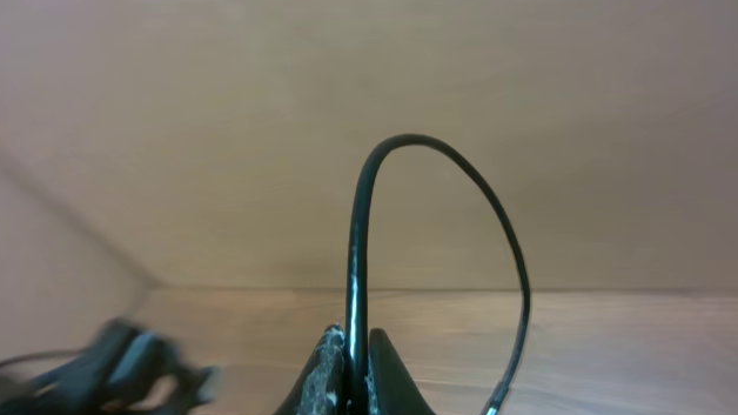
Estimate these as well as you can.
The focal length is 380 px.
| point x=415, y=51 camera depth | 35.7 cm |
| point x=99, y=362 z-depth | 33.4 cm |
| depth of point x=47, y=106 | 55.4 cm |
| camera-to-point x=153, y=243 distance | 84.3 cm |
